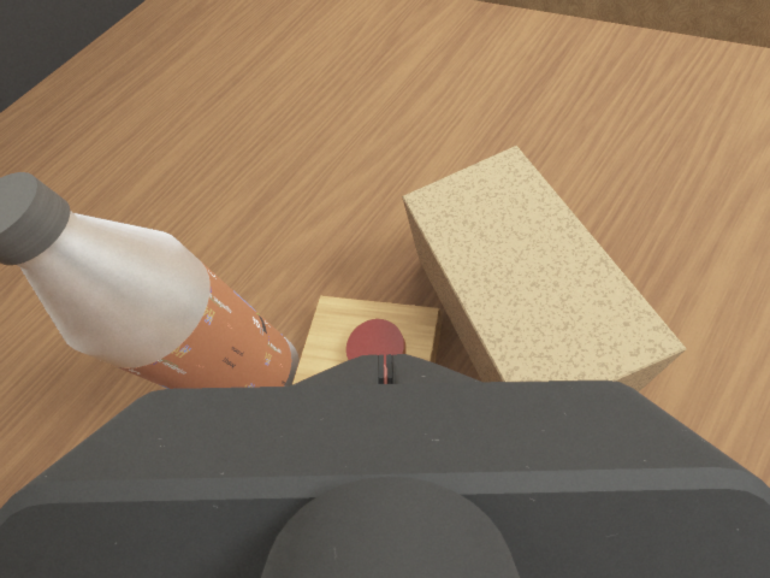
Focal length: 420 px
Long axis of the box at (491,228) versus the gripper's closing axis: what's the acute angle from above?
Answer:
70°
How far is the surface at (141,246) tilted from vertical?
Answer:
26°
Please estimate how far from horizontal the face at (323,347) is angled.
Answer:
0°
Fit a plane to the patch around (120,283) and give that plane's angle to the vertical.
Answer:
26°
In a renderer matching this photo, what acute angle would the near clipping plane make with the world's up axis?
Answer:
59°
